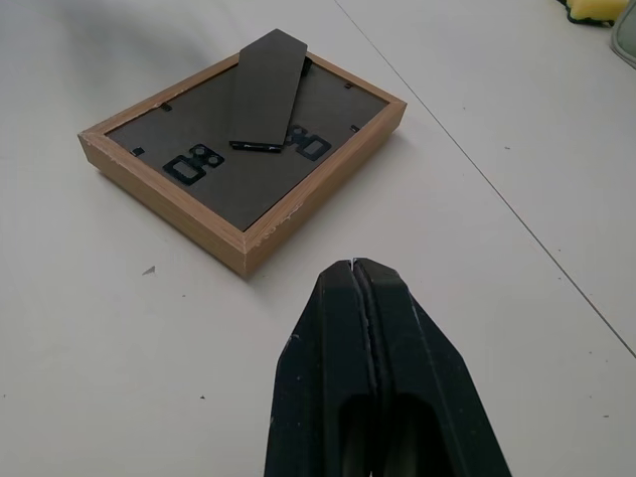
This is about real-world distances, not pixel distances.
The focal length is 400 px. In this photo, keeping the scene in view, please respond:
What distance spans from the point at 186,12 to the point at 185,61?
2.82 inches

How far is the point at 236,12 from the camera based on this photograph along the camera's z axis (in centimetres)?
34.2

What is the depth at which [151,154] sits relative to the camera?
0.204 m

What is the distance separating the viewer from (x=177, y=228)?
0.676ft

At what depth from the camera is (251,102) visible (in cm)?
23.7

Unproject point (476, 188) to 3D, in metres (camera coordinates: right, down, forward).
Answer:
(0.108, -0.034, 0.270)

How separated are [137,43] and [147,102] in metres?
0.103

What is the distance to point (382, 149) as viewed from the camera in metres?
0.275

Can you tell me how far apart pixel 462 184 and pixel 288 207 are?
135 mm

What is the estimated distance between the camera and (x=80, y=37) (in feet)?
0.936

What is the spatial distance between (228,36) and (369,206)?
194 mm

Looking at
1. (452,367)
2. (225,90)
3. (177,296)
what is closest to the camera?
(452,367)

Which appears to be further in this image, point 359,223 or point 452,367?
point 359,223

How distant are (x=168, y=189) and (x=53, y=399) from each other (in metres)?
0.100

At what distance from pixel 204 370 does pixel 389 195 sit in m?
0.150

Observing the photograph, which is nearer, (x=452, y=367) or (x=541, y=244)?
(x=452, y=367)

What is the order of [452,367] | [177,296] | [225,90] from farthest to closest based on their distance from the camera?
[225,90] → [177,296] → [452,367]

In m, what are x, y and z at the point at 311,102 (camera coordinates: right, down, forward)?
(-0.004, -0.087, 0.251)

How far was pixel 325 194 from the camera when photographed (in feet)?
0.740

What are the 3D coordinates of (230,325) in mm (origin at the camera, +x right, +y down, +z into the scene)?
(-40, 40, 183)

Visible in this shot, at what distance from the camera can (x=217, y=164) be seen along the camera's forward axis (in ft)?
0.676

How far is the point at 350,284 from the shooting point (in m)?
0.077

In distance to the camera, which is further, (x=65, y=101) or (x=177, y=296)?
(x=65, y=101)
